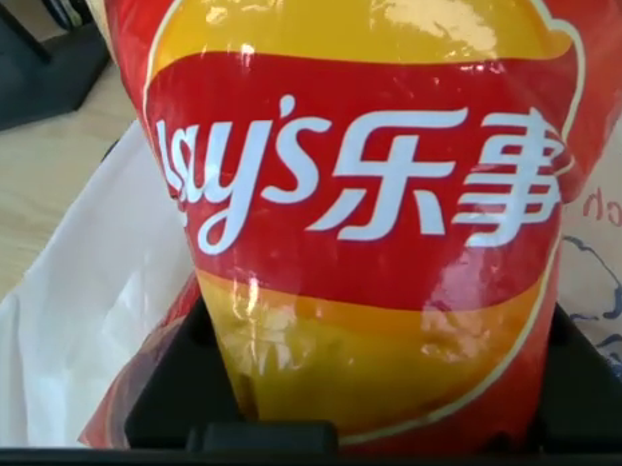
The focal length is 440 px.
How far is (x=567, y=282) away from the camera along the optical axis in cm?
16.0

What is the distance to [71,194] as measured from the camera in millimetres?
358

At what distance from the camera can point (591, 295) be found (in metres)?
0.155

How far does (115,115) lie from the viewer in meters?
0.400

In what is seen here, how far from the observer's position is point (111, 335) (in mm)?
155

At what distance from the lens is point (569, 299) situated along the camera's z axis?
158 mm
